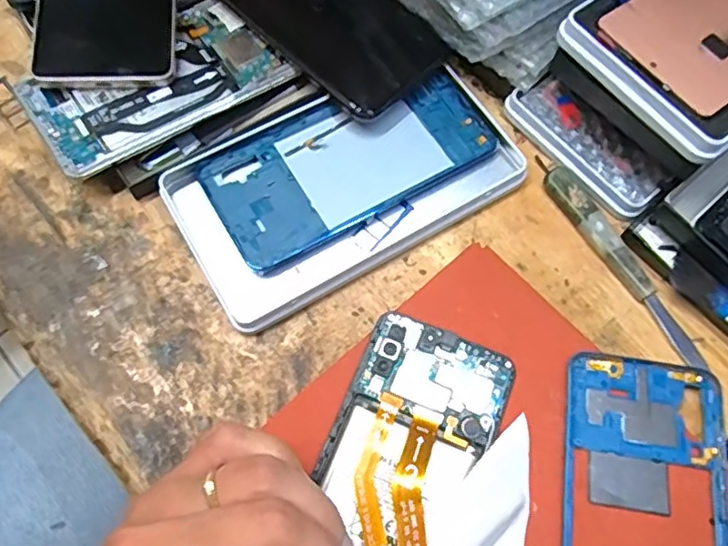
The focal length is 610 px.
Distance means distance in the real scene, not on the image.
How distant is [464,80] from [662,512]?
0.840ft

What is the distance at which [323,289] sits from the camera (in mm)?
312

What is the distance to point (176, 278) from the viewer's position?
32.1 cm

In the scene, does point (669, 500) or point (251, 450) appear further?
point (669, 500)

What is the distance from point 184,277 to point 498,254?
6.58 inches

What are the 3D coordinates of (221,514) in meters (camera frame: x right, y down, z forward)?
(-0.049, 0.082, 0.210)

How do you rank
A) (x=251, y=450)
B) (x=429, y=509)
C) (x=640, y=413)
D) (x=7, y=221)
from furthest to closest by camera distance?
(x=7, y=221)
(x=640, y=413)
(x=429, y=509)
(x=251, y=450)

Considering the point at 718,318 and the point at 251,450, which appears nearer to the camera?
the point at 251,450

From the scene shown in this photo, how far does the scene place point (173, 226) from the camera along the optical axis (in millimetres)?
331

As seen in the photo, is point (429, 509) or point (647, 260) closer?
point (429, 509)

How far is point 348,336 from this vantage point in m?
0.31

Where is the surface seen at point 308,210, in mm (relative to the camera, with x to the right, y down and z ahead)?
(-30, -34, 333)

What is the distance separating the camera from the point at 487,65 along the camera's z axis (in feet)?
1.14

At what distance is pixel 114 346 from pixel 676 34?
12.41 inches

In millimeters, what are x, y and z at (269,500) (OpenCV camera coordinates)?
(-33, 79, 214)

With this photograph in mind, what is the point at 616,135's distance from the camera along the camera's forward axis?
341mm

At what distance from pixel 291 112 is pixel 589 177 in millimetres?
170

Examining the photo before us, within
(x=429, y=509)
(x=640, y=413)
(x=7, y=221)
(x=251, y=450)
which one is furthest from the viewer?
(x=7, y=221)

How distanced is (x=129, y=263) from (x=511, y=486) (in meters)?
0.22

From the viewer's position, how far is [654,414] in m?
0.30

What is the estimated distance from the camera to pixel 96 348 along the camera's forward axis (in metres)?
0.30

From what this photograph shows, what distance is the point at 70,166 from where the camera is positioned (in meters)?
0.32

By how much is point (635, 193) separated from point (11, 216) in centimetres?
33.6
